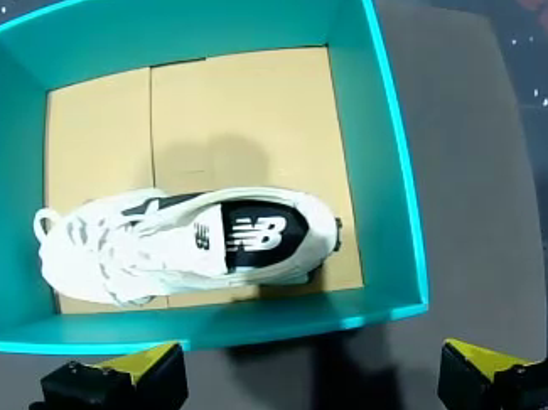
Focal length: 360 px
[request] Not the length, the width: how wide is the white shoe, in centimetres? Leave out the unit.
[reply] 7.8
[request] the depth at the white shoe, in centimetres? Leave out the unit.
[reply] 26.2
